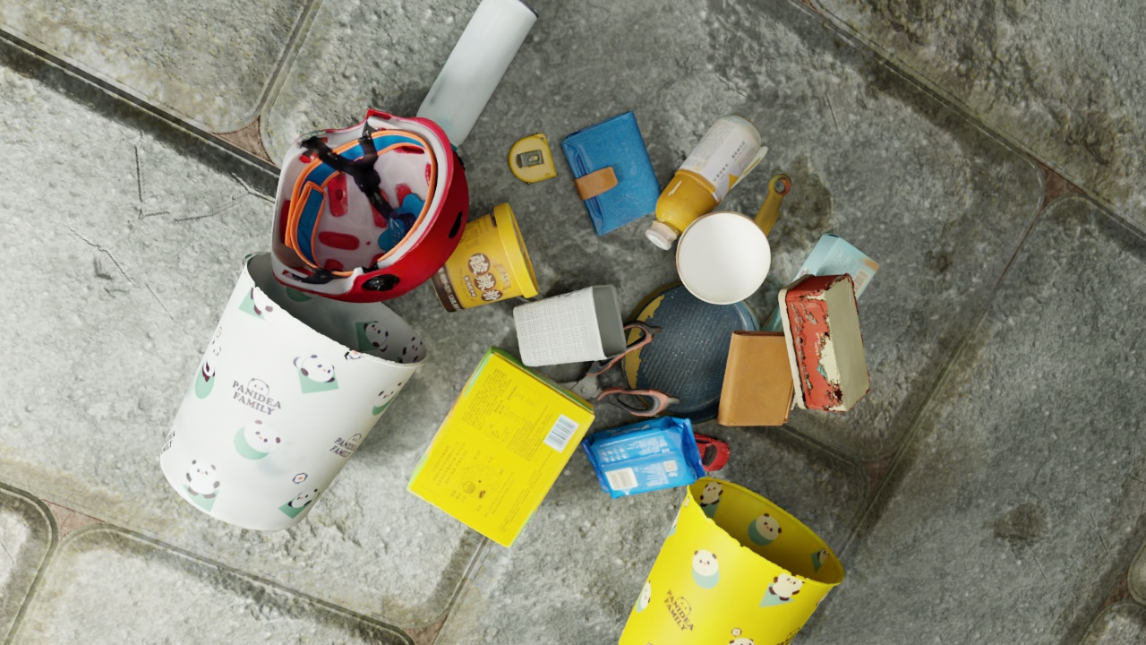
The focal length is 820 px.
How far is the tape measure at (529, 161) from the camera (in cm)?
102.9
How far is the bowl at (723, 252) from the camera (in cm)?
101.6
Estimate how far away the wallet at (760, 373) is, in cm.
109.9
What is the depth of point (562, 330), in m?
0.986
